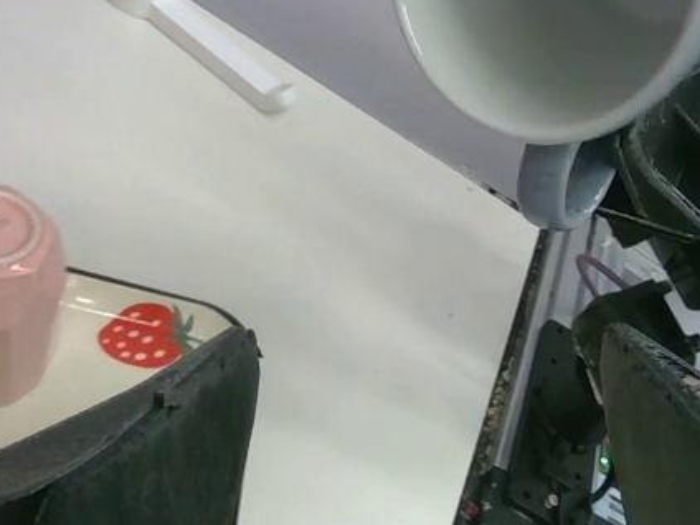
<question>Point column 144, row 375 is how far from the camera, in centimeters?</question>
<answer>46.7 cm</answer>
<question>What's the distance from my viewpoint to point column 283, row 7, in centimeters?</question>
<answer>77.9 cm</answer>
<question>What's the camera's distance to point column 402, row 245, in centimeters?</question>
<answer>63.8 cm</answer>
